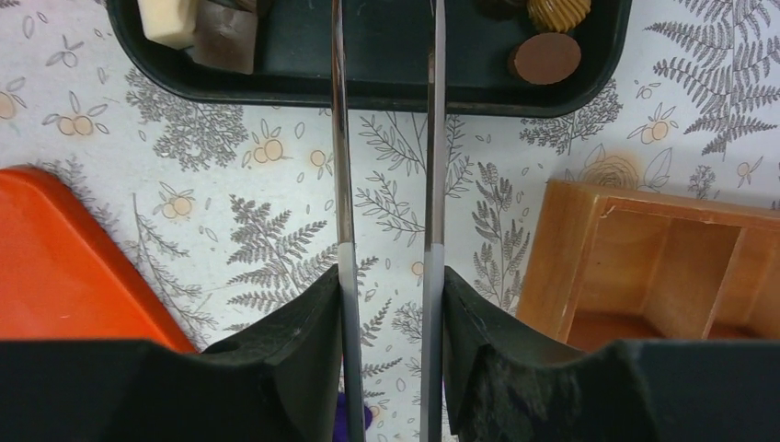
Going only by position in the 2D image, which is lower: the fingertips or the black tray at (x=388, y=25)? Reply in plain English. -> The fingertips are lower in the 2D image.
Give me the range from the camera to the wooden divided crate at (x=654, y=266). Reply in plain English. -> That's 256mm.
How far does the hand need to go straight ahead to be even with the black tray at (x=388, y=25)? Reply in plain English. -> Roughly 129mm.
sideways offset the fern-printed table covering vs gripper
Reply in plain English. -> 104mm to the left to line up with the fern-printed table covering.
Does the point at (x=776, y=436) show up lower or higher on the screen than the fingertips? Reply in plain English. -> In the image, the point at (x=776, y=436) appears lower than the fingertips.
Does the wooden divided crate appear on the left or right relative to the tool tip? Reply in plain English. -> Right for the wooden divided crate.
